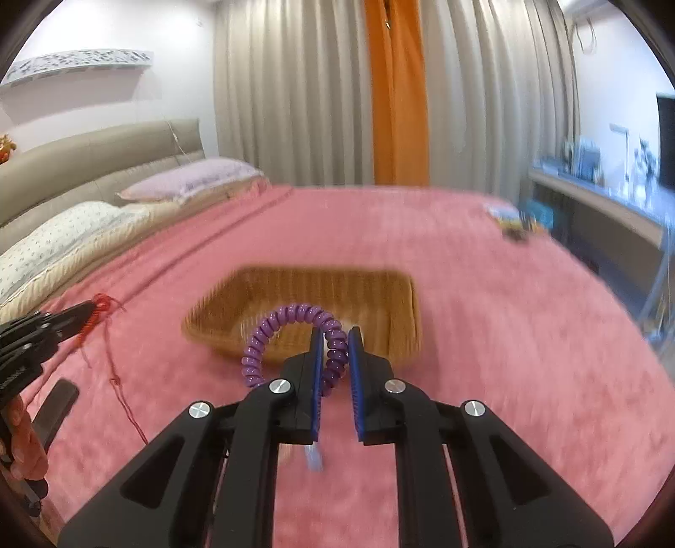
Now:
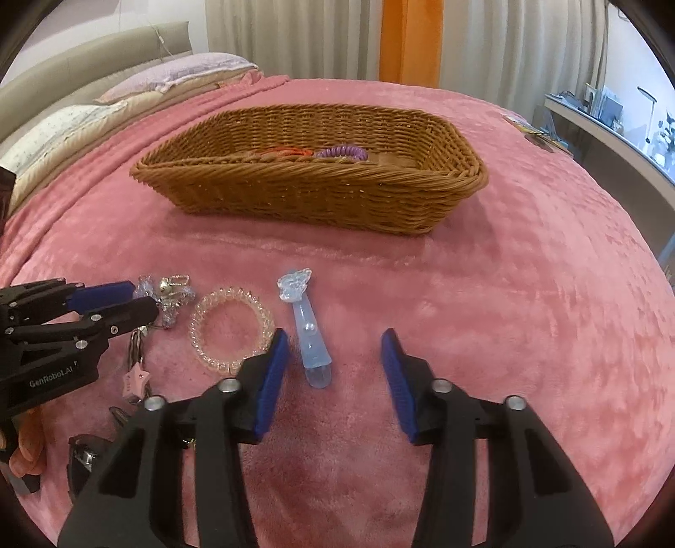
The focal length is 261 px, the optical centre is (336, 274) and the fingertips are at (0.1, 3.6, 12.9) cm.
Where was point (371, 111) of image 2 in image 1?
[354, 274]
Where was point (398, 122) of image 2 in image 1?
[375, 281]
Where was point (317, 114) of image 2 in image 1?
[315, 275]
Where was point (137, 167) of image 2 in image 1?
[187, 325]
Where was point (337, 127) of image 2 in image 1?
[330, 286]
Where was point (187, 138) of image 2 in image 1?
[218, 295]
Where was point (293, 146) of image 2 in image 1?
[297, 299]
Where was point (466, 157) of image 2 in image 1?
[416, 322]
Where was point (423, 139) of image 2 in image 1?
[393, 296]
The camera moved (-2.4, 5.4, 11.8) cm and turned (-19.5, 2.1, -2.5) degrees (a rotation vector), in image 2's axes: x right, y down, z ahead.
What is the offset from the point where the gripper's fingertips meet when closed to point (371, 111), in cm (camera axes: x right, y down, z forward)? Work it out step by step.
Same point in image 1: (354, 274)
Lens distortion: too large to triangulate
Depth ≈ 25.4 cm
Right of the camera ≈ 4.0 cm
Down from the camera ≈ -18.7 cm
Offset = (right, down, depth) − fingertips = (4.0, -18.7, 25.4) − (0.1, 3.6, 12.9) = (3.9, -22.3, 12.5) cm
Between the fingers? no
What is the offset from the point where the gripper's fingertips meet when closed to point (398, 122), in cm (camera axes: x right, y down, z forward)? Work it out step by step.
Same point in image 1: (375, 281)
Lens distortion: too large to triangulate
Depth ≈ 25.3 cm
Right of the camera ≈ 7.0 cm
Down from the camera ≈ -17.2 cm
Offset = (right, down, depth) − fingertips = (7.0, -17.2, 25.3) − (0.1, 3.6, 12.9) = (6.9, -20.8, 12.4) cm
Between the fingers? no
